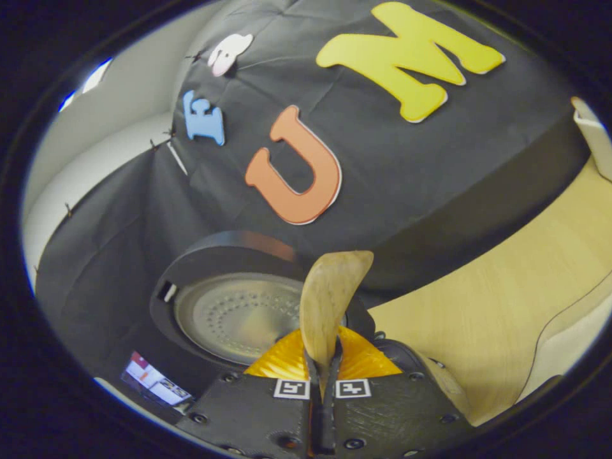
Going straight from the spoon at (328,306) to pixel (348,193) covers 18.0 inches.
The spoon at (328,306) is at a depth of 3.7 inches.
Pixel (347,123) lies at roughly 16.5 inches from the camera.
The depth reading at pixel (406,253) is 20.3 inches.
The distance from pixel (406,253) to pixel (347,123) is 15.9 inches.
